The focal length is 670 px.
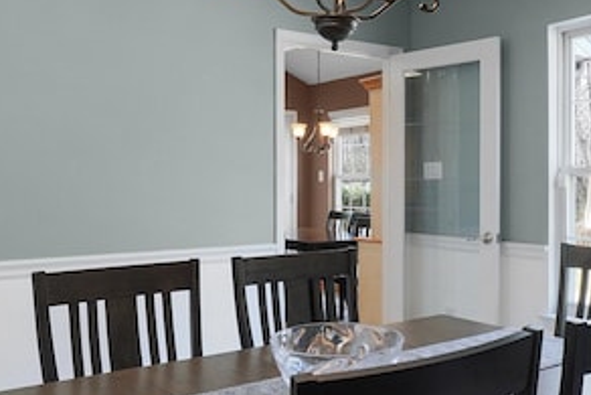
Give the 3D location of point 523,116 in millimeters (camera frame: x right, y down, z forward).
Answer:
(1295, -459, 3658)

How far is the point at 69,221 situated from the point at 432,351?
83.4 inches

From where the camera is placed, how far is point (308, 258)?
232 cm

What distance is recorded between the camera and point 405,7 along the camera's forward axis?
4.47 metres

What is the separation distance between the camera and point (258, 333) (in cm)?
395

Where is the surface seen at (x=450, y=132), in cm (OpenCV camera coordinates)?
(98, -41, 412)

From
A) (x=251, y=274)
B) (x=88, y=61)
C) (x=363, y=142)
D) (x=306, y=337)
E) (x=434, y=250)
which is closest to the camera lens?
(x=306, y=337)

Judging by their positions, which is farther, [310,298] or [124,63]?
[124,63]

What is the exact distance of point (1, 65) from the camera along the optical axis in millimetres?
3233

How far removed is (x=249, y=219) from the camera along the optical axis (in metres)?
3.89

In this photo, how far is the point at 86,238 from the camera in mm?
3435

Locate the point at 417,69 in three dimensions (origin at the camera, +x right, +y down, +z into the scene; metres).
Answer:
(0.79, -0.82, 4.22)

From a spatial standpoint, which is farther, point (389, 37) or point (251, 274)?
point (389, 37)

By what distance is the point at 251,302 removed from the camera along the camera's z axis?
12.7ft

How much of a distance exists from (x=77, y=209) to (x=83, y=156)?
10.3 inches

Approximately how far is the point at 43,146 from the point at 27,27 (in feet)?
1.86

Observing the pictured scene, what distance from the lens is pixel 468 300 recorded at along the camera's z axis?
4.00 m

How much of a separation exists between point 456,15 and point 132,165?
2165mm

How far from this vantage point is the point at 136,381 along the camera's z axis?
178cm

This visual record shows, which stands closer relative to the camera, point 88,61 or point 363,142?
point 88,61

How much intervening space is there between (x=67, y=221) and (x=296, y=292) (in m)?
1.57

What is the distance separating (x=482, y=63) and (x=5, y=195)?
260cm

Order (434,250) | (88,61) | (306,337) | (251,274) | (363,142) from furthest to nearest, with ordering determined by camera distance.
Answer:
(363,142) → (434,250) → (88,61) → (251,274) → (306,337)
